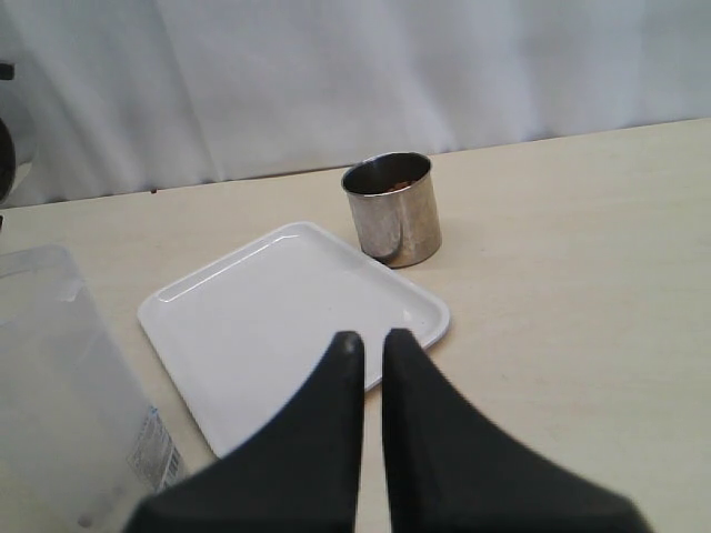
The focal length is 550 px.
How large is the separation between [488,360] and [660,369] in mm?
103

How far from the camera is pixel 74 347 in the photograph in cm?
25.4

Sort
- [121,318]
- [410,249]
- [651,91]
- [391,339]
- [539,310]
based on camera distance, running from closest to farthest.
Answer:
[391,339]
[539,310]
[410,249]
[121,318]
[651,91]

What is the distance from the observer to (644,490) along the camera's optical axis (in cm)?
27.8

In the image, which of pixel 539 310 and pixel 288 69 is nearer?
pixel 539 310

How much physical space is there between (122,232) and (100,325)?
1.534ft

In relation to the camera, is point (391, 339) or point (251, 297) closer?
point (391, 339)

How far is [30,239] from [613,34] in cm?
77.3

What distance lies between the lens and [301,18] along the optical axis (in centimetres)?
63.1

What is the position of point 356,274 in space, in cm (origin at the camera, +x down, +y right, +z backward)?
(2.6, 0.1, -49.9)

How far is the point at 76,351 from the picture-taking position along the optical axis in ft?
0.837

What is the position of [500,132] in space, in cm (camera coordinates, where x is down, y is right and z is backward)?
(-13.8, 17.8, -67.0)

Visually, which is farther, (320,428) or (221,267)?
(221,267)

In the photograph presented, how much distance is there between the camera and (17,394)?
0.759 ft

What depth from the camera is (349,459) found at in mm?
68

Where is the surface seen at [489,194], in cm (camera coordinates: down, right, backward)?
(-5.4, 14.1, -57.4)

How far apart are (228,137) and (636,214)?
506 mm

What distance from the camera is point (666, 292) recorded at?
1.289ft

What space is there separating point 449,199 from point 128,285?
0.354 metres

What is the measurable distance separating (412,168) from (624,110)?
285 mm

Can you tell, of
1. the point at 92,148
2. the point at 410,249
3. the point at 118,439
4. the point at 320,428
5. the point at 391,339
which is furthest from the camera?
the point at 92,148

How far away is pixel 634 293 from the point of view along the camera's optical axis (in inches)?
15.70

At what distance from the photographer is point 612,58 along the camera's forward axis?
1.956 ft
